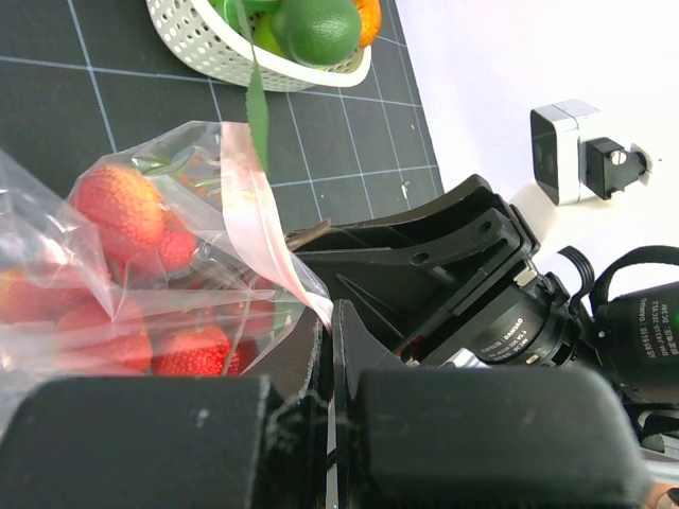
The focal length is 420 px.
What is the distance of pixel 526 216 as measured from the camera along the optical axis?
214 millimetres

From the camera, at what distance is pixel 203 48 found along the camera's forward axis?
337mm

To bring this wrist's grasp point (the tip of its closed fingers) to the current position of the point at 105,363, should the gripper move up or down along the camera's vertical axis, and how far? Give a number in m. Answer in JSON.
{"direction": "down", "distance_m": 0.030}

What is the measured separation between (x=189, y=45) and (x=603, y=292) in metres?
0.35

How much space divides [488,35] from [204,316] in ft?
2.34

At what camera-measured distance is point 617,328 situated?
21.0 cm

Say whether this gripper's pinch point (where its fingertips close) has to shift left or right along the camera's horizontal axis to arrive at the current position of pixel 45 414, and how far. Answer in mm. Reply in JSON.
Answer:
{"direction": "left", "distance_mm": 20}

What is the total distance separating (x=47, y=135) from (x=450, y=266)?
282 millimetres

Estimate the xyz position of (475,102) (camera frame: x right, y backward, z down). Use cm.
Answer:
(23.9, -73.3, -27.3)

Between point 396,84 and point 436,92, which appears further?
point 436,92

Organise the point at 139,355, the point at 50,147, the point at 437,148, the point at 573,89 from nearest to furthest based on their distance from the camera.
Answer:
the point at 139,355, the point at 50,147, the point at 573,89, the point at 437,148

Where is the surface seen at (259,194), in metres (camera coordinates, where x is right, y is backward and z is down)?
(-0.029, -0.150, -0.022)

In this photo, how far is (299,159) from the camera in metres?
0.47

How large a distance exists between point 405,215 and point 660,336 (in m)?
0.14

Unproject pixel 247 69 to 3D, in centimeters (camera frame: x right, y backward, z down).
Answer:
(-8.2, -36.4, -16.5)

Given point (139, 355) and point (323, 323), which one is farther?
point (139, 355)

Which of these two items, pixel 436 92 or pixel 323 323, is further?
pixel 436 92

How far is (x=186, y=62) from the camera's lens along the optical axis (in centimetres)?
36.2

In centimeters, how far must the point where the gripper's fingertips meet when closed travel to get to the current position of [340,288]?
7.5

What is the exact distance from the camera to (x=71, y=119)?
29.7cm

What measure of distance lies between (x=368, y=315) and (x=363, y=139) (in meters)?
0.40

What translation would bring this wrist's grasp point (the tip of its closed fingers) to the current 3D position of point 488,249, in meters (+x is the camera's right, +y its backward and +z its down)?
(0.073, -0.047, -0.022)

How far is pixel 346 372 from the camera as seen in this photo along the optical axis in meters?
0.08

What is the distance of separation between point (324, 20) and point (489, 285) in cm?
26.4

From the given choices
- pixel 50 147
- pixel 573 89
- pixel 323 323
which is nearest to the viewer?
pixel 323 323

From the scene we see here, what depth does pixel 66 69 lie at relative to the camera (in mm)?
300

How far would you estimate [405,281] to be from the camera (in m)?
0.21
